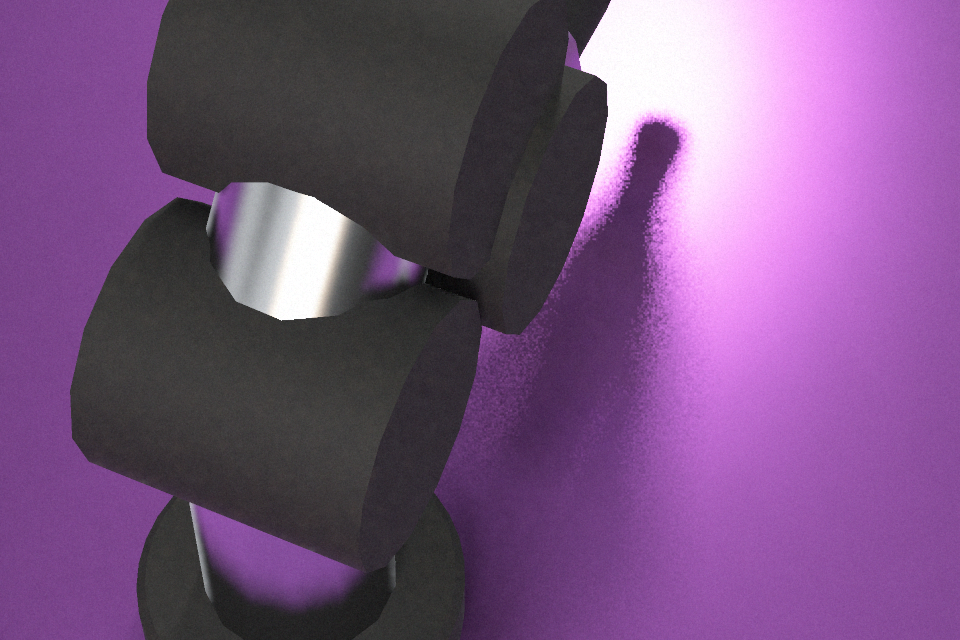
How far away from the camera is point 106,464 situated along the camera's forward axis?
0.724m

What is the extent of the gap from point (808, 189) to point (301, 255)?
41.2 cm

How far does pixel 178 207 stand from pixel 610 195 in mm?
340

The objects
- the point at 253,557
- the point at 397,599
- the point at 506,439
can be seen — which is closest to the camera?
the point at 253,557

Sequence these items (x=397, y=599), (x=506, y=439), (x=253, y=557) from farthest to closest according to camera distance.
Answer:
(x=506, y=439) > (x=397, y=599) > (x=253, y=557)

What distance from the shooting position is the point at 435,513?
2.792 ft

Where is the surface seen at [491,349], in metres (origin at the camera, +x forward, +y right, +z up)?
(0.948, 0.005, -0.014)

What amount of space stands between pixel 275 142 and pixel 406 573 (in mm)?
241

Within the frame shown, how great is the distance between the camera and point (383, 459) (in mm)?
674

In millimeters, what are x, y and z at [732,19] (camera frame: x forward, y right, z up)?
(1088, 138, 164)

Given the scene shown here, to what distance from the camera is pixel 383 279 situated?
0.685m

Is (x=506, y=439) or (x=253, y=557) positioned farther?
(x=506, y=439)

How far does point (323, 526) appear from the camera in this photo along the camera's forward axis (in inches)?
26.90

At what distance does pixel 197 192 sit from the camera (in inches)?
39.57

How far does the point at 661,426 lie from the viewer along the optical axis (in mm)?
923

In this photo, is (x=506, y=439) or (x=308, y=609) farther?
(x=506, y=439)

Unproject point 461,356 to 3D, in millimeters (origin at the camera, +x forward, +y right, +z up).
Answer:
(727, -7, -13)

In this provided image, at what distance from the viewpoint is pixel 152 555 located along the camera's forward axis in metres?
0.836

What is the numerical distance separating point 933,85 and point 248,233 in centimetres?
50.7

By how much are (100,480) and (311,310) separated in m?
0.259

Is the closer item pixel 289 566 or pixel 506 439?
pixel 289 566

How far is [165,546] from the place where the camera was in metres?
0.838

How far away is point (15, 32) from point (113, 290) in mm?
427
